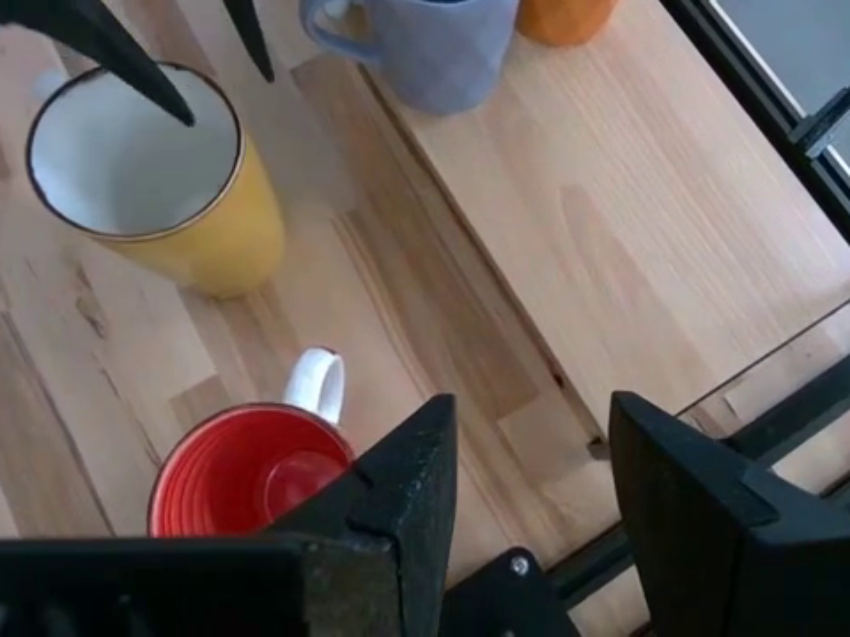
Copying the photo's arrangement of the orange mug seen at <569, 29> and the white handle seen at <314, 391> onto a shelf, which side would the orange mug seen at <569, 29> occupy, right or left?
Right

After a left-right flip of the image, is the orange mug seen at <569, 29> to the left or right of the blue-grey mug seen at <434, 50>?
Left

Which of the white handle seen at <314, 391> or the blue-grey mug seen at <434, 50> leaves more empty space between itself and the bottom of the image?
The blue-grey mug

